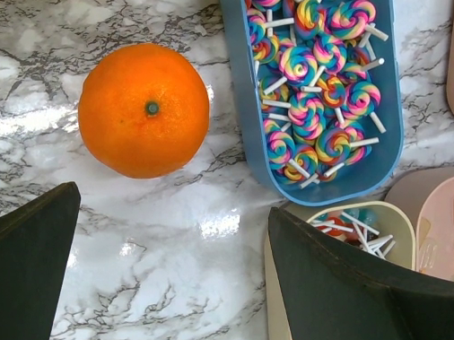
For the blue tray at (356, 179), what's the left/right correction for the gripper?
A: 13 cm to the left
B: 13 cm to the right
B
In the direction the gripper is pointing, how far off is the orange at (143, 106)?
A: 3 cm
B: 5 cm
B
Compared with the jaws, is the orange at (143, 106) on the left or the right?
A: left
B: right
A
